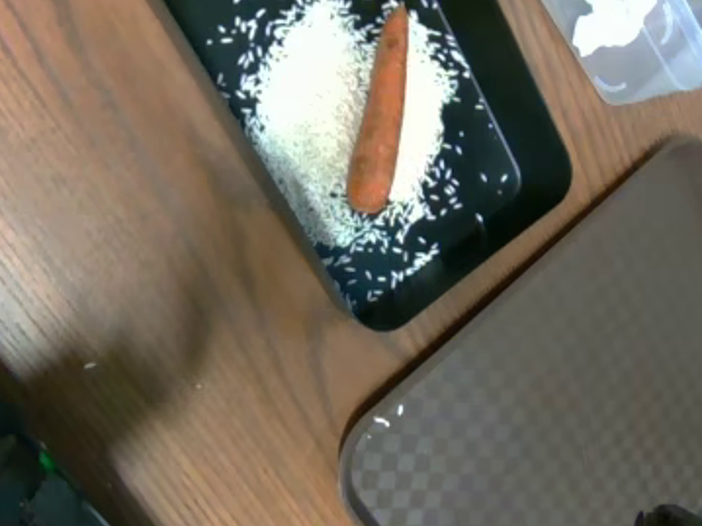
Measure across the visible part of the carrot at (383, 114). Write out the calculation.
Physical size: about 12.5 cm
Edge pixels: (362, 212), (406, 15)
Size in pixels = sqrt((406 - 362)^2 + (212 - 15)^2) = 202 px
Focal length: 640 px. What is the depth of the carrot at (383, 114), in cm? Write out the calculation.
Depth = focal length * physical size / size in pixels = 640 * 12.5 / 202 = 39.6 cm
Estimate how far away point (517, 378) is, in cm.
45.7
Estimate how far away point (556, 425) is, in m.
0.474
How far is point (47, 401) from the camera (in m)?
0.339
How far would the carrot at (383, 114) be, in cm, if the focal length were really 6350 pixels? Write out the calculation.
Depth = focal length * physical size / size in pixels = 6350 * 12.5 / 202 = 392.9 cm
